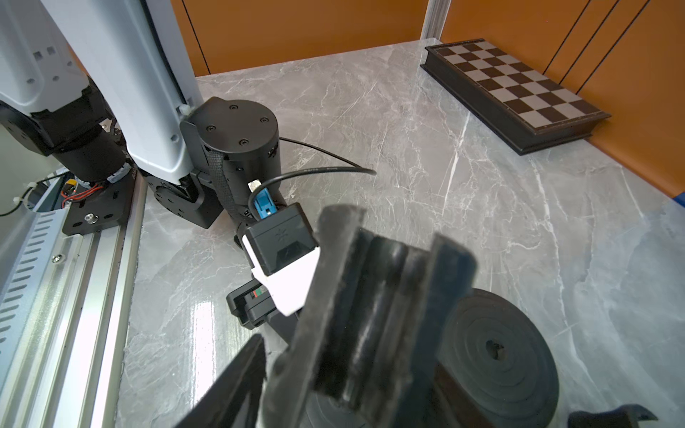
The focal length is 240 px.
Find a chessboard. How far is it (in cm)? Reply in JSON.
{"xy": [538, 116], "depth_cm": 38.7}
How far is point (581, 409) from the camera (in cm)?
20.5
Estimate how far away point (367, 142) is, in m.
0.409
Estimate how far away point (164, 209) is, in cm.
32.7
